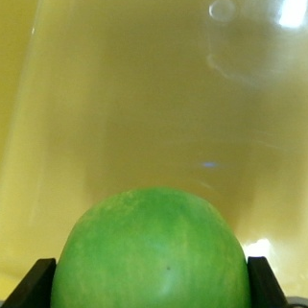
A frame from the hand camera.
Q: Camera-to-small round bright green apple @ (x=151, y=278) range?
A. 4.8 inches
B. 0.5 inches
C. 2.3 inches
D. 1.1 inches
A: A
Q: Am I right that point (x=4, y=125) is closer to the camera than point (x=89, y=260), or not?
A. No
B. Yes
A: A
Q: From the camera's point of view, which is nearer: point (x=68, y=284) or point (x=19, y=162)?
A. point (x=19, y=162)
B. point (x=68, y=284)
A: B
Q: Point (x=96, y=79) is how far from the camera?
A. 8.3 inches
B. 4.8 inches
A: A
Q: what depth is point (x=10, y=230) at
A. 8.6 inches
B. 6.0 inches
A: A
